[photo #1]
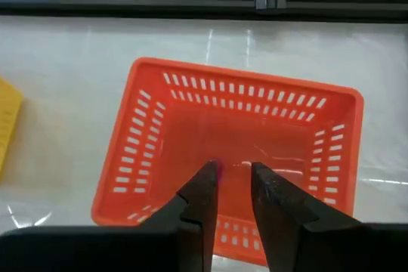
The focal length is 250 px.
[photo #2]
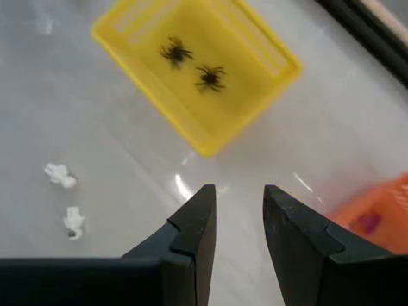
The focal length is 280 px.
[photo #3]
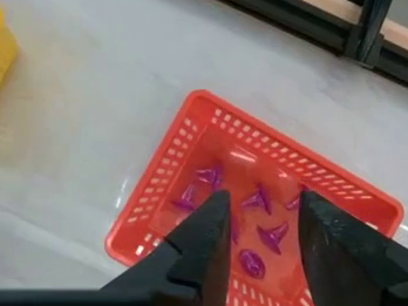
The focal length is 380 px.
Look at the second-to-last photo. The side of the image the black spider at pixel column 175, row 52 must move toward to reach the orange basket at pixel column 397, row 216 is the right.
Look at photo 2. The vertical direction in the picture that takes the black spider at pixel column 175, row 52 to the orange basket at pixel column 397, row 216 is down.
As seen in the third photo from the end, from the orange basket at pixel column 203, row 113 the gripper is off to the right.
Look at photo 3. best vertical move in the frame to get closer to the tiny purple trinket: down
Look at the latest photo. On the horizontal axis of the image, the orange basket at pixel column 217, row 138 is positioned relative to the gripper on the left.
